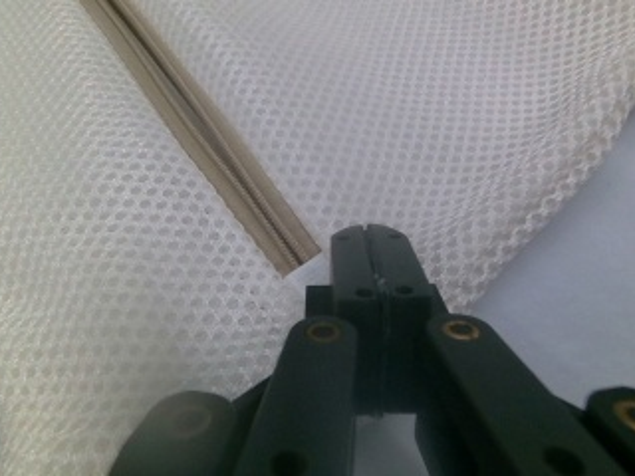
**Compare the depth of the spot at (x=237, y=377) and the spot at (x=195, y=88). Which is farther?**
The spot at (x=195, y=88) is further away.

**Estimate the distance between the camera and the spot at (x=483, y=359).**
60 millimetres.

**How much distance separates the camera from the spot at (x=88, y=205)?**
The spot at (x=88, y=205) sits about 98 millimetres away.

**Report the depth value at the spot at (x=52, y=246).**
Looks like 95 millimetres.

